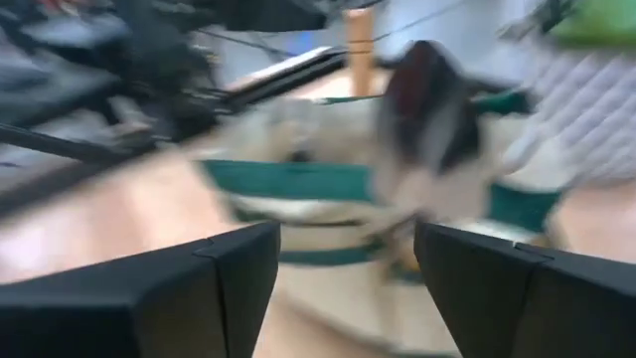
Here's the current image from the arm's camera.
Taking depth into account, what's the distance between the spot at pixel (420, 18) and the spot at pixel (185, 113)? No need to be exact. Write numbers in words.
Answer:
four thousand two hundred twenty-eight millimetres
I want to know how far the spot at pixel (185, 113) is from the camera. No need to be exact. Write numbers in words.
Answer:
five hundred forty-six millimetres
Check the photo: how much farther is the spot at pixel (420, 18) than the spot at pixel (471, 270)? No need to be exact. Write numbers in words.
Answer:
three thousand nine hundred twenty-five millimetres
